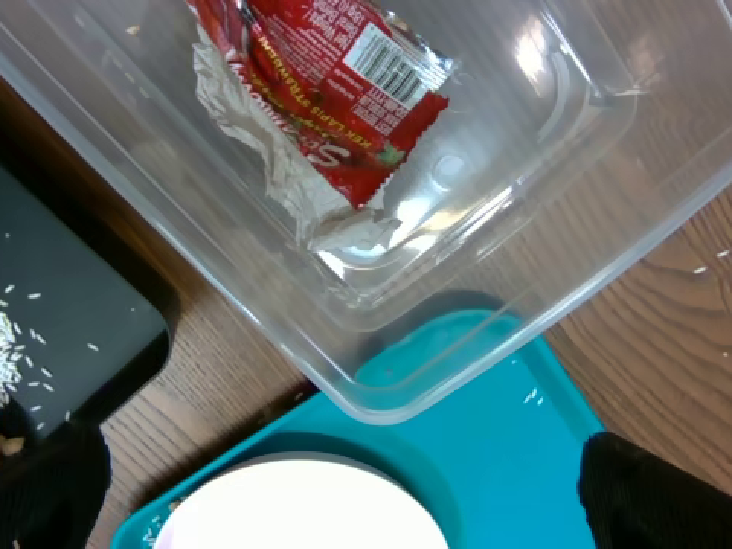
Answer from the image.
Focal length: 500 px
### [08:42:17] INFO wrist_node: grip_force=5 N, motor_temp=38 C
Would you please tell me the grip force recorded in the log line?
5 N

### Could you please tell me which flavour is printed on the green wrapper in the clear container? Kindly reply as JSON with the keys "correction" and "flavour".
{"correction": "The wrapper is red, not green.", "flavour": "strawberry"}

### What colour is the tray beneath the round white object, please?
The tray beneath the round white object is teal blue.

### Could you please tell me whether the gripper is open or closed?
It is open

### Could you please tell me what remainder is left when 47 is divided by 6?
Dividing 47 by 6 leaves a remainder of 5.

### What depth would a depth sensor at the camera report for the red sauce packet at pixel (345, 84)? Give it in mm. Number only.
184

